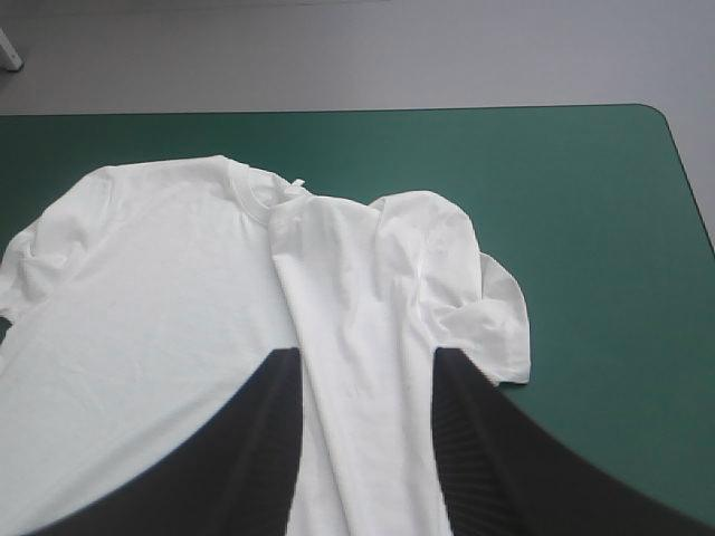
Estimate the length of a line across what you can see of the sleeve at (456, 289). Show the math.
Actual size ~ 10.3 cm
Edge pixels: (419, 291), (520, 288)
Apparent size = sqrt((520 - 419)**2 + (291 - 288)**2) = 101 px
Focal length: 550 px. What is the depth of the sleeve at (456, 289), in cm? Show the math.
Depth = focal length * actual size / apparent size = 550 * 10.3 / 101 = 56.1 cm
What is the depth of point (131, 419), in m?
0.504
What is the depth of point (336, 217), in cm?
60.4
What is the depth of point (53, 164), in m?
0.743
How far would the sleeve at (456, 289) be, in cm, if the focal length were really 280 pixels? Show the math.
Depth = focal length * actual size / apparent size = 280 * 10.3 / 101 = 28.6 cm
